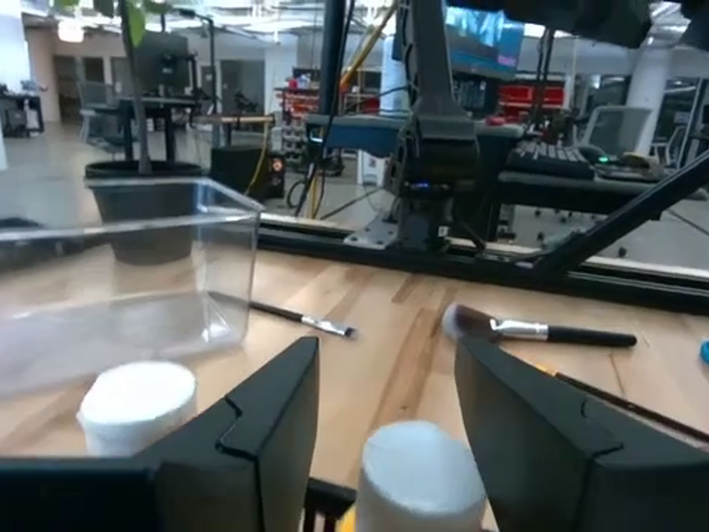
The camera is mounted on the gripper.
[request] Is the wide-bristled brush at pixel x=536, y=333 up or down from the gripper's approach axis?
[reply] down
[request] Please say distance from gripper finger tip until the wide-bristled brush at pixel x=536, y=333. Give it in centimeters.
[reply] 30.5 cm
